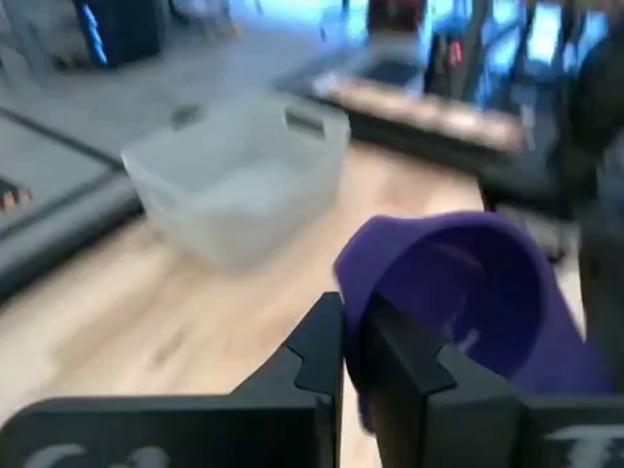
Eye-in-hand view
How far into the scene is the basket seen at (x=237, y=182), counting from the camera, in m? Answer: Around 0.472 metres.
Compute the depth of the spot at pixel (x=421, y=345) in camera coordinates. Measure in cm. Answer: Around 7.4 centimetres.
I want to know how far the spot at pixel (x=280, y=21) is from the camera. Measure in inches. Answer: Around 135.6 inches.
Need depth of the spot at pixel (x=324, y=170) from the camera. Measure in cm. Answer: Around 39.0 centimetres.
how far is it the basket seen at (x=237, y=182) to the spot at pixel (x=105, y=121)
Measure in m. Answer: Around 2.378 metres.
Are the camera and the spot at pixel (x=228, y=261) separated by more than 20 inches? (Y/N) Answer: N.
